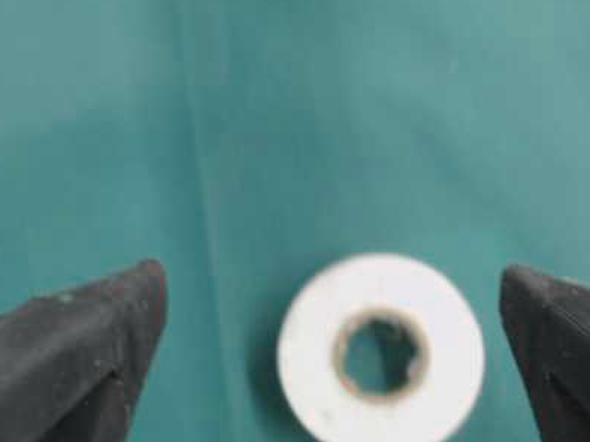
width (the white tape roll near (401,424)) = 77 mm.
